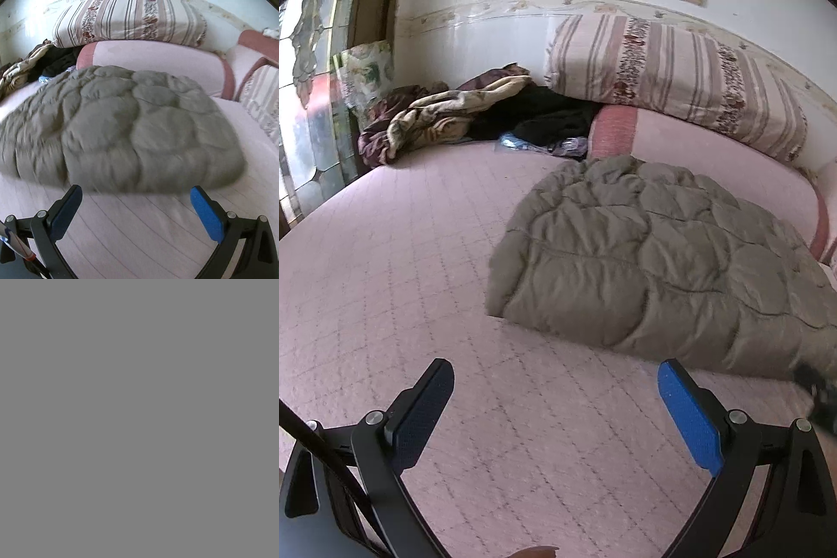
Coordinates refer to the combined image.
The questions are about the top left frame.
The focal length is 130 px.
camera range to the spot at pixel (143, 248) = 0.139 m.
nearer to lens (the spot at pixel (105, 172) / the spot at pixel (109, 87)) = The spot at pixel (105, 172).
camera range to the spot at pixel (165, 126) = 0.182 m.
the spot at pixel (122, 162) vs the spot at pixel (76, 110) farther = The spot at pixel (76, 110).
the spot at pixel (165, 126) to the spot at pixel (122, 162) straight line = 0.079 m.
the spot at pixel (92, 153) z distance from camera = 0.152 m.
